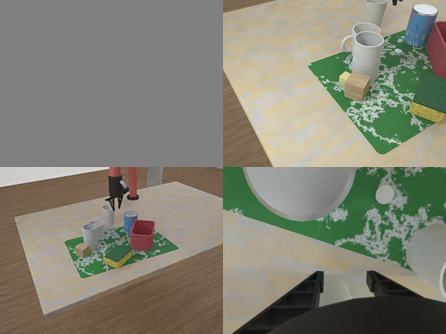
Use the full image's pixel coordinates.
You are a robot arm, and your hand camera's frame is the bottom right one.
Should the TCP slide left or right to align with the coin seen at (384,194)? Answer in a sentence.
Pretty sure it's right.
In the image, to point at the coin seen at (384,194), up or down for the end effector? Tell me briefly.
Should be up.
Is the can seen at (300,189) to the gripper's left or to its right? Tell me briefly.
Left, as far as I can tell.
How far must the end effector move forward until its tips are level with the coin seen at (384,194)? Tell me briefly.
Roughly 4 inches ahead of the tips.
